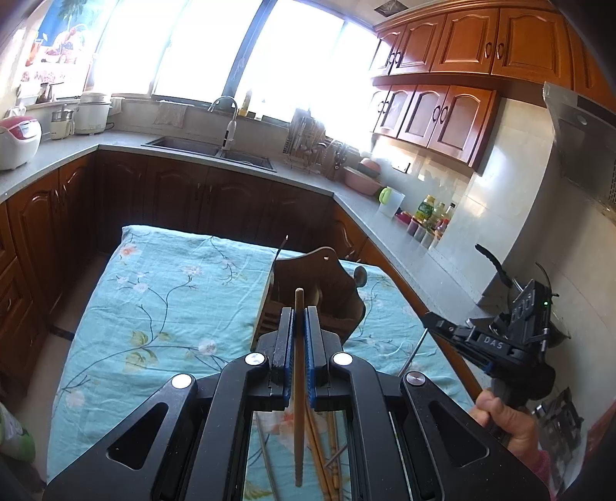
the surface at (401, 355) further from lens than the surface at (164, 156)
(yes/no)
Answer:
No
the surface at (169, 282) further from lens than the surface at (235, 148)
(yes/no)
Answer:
No
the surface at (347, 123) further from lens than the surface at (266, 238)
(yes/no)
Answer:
Yes
